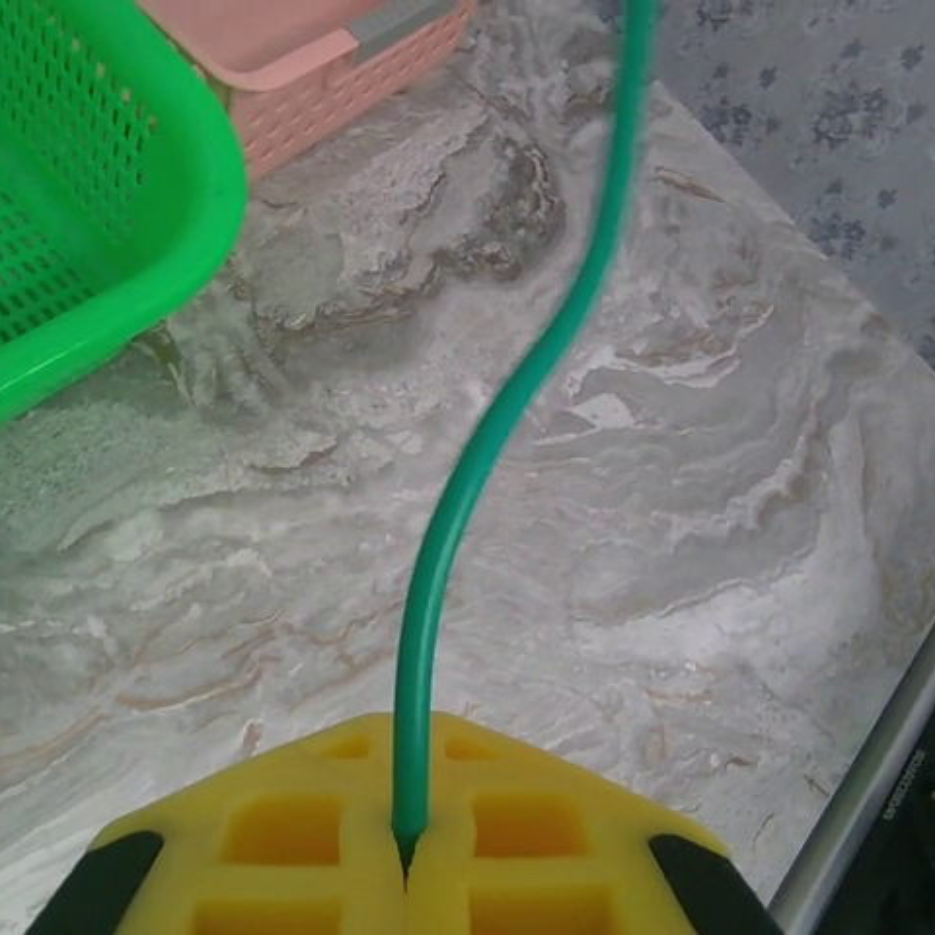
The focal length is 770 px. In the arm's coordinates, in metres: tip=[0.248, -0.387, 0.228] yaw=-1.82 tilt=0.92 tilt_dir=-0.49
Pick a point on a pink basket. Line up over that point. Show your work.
Pink basket: at (295, 73)
Going straight down, the gripper lands at: (226, 799)
Error right in the image: about -0.008 m, after correcting for the viewing angle (in raw pixels, the point is right of the landing spot)
Error up in the image: about 0.258 m
Image right, in the arm's axes = (cos(yaw), sin(yaw)) = (cos(-1.82), sin(-1.82)) = (-0.247, -0.969)
Image up, in the arm's axes = (-sin(yaw), cos(yaw)) = (0.969, -0.247)
Move = error right * image right + error up * image up = -0.008 * (-0.247, -0.969) + 0.258 * (0.969, -0.247) = (0.252, -0.056) m
Goal = tip + move = (0.248, -0.387) + (0.252, -0.056) = (0.500, -0.443) m
Distance to move = sqrt(0.252^2 + (-0.056)^2) = 0.258 m
Lined up before moving (within 0.02 m)? 0.258 >= 0.02, so no
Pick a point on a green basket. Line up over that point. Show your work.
Green basket: at (4, 180)
Going straight down, the gripper lands at: (226, 799)
Error right in the image: about -0.121 m
Error up in the image: about 0.244 m
Image right, in the arm's axes = (cos(yaw), sin(yaw)) = (cos(-1.82), sin(-1.82)) = (-0.247, -0.969)
Image up, in the arm's axes = (-sin(yaw), cos(yaw)) = (0.969, -0.247)
Move = error right * image right + error up * image up = -0.121 * (-0.247, -0.969) + 0.244 * (0.969, -0.247) = (0.266, 0.057) m
Goal = tip + move = (0.248, -0.387) + (0.266, 0.057) = (0.514, -0.330) m
Distance to move = sqrt(0.266^2 + 0.057^2) = 0.272 m
Lined up before moving (within 0.02 m)? 0.272 >= 0.02, so no
